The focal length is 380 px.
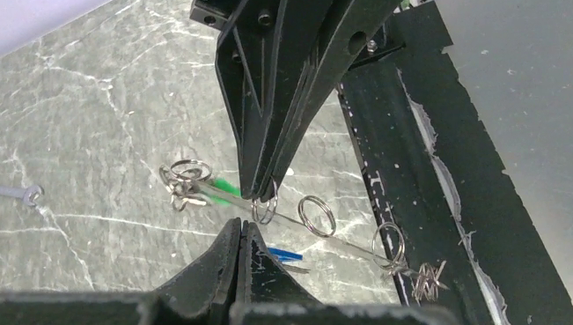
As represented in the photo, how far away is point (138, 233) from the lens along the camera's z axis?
0.444 m

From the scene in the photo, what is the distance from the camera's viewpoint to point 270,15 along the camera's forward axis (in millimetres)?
173

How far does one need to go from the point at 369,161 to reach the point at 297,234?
10.4 centimetres

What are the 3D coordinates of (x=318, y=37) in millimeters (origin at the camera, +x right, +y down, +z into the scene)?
(13, -50, 158)

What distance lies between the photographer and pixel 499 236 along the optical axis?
32.8cm

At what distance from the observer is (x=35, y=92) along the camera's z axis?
62.6 centimetres

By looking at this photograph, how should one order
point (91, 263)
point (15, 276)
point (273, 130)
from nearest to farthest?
point (273, 130)
point (91, 263)
point (15, 276)

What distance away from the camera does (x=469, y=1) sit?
429 millimetres

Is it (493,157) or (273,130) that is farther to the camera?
(493,157)

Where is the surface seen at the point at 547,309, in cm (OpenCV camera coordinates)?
(20.0, 11.3, 29.8)

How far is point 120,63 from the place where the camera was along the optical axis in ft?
1.908

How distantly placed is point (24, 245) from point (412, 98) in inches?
21.00

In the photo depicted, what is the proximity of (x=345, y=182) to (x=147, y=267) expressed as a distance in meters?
0.244

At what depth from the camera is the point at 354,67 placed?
441 millimetres

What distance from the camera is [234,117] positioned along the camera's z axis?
0.189m

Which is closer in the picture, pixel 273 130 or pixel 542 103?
pixel 273 130

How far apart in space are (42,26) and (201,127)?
1.668ft
